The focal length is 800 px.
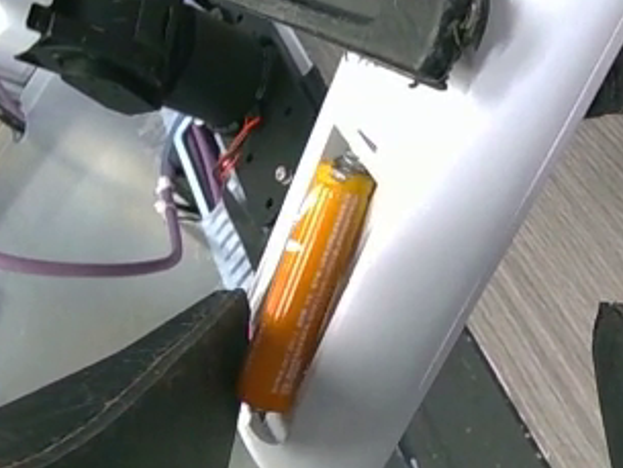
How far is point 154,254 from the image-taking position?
57.0cm

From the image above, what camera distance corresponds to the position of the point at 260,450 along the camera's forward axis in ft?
0.49

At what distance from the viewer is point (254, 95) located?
1.615ft

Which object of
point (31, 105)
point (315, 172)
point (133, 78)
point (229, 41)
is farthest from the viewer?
point (31, 105)

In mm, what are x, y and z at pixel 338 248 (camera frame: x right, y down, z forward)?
(5, 2, 131)

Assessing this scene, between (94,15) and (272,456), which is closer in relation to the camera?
(272,456)

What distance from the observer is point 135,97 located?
0.44 m

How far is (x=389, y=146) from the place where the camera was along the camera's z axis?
11.8 centimetres

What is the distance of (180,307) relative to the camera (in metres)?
0.54

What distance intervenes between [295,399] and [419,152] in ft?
0.17

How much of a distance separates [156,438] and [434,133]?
0.177 ft

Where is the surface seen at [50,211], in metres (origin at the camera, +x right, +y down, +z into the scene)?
(-0.214, -0.019, 0.705)

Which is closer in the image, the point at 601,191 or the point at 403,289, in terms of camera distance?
the point at 403,289

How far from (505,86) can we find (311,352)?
59 millimetres

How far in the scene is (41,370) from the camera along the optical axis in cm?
65.1

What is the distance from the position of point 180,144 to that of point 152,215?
5.4cm

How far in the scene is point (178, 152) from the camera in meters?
0.58

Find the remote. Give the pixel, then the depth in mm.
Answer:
(564, 31), 95 mm
